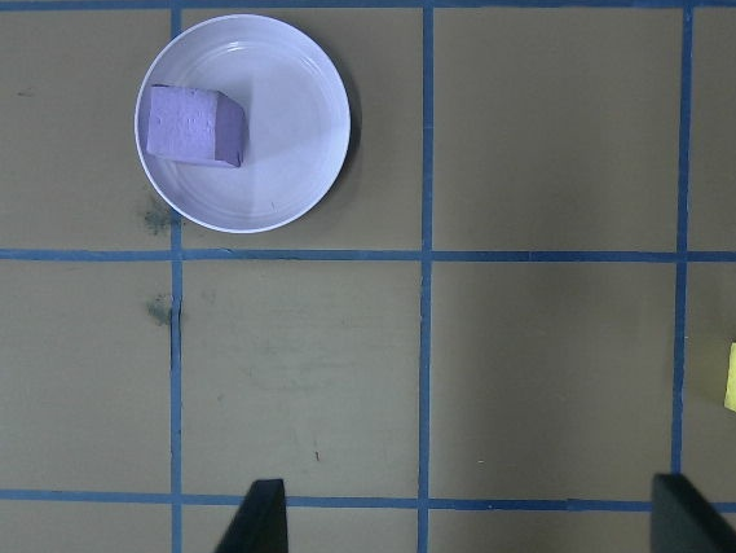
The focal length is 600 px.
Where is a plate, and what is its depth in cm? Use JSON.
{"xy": [256, 60], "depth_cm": 56.5}
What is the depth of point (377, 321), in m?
0.571
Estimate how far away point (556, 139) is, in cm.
56.2
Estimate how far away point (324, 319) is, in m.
0.572
